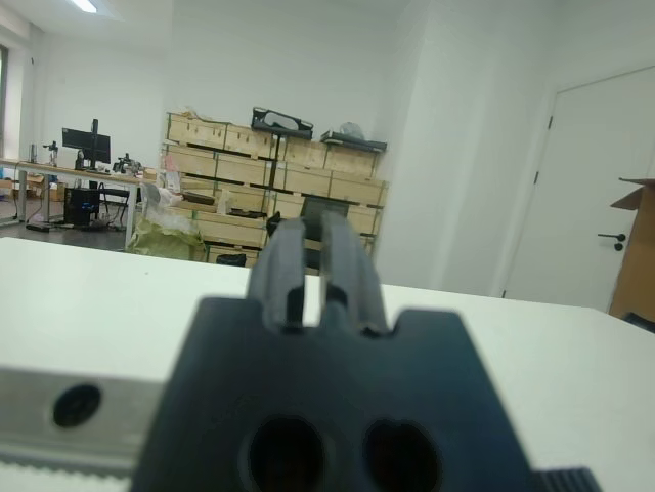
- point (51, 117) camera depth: 11.3 ft
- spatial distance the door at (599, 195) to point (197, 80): 11.0 ft
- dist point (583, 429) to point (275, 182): 8.4 ft
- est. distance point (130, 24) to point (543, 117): 13.9 ft
